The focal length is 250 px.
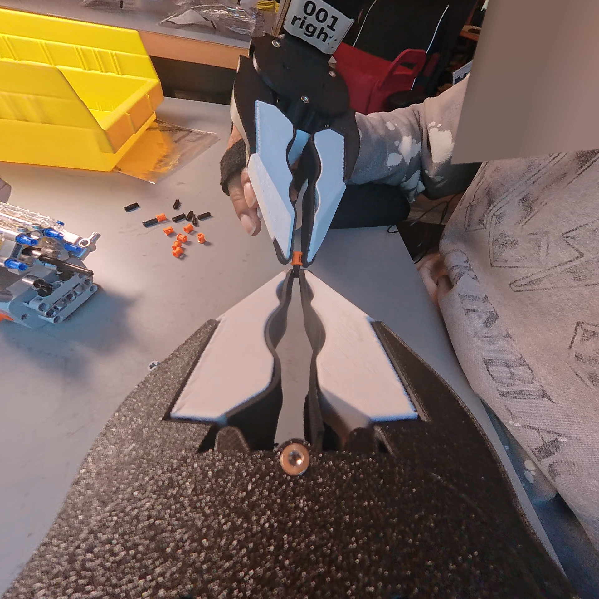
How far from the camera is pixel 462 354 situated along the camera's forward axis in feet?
0.68

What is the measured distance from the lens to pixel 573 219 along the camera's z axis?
162 millimetres

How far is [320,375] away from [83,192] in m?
0.36

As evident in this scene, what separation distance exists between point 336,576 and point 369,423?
3.0 centimetres

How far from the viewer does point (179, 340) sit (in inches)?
7.77

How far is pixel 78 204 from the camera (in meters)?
0.28

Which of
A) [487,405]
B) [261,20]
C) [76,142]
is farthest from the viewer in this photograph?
[261,20]

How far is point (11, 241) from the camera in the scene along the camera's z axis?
15.4 cm

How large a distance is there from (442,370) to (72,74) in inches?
24.87

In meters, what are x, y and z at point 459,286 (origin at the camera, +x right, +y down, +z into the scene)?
(0.146, -0.012, 0.229)

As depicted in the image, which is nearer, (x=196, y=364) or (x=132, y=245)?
(x=196, y=364)

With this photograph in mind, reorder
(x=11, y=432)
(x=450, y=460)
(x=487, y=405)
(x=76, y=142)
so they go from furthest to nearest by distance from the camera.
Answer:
1. (x=76, y=142)
2. (x=487, y=405)
3. (x=11, y=432)
4. (x=450, y=460)

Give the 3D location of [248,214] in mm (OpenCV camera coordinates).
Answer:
(-38, -63, 187)

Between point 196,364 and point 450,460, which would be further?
point 196,364

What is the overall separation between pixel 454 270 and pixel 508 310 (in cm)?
5.9

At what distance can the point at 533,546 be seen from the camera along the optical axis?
1.74 inches

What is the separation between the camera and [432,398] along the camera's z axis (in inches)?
2.71

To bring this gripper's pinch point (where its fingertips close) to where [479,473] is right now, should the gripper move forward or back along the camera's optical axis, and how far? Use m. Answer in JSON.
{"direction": "back", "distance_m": 0.099}

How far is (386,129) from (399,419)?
1.155 ft

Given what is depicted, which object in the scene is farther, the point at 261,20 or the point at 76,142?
the point at 261,20

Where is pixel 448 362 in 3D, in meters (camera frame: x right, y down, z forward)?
(0.129, 0.055, 0.218)

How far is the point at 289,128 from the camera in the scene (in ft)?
0.53

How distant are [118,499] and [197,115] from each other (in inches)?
23.14

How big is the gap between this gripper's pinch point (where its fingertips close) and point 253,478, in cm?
11.5

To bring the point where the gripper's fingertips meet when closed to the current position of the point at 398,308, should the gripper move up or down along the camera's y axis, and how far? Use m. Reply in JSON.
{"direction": "down", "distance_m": 0.023}

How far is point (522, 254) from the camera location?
19.3cm

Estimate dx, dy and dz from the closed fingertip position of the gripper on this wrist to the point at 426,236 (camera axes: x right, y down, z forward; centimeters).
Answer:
(17.4, -7.1, 19.2)
